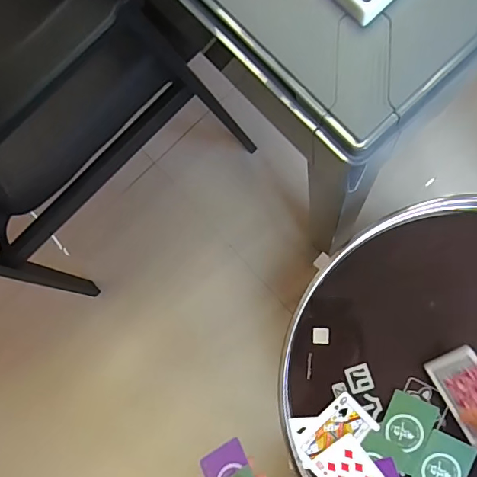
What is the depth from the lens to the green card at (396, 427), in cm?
54.8
